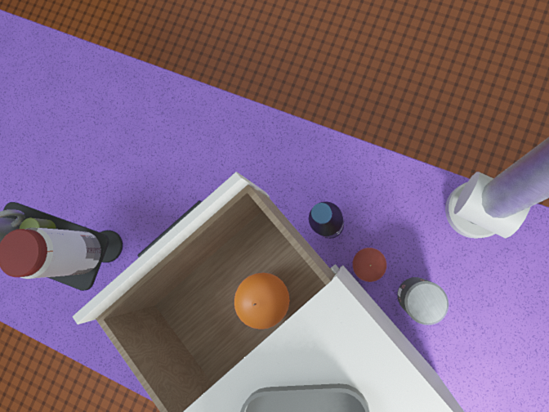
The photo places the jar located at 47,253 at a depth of 55.9 centimetres.
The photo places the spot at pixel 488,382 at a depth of 65.6 centimetres.
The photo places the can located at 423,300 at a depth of 59.9 centimetres.
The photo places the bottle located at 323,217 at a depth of 53.2 centimetres.
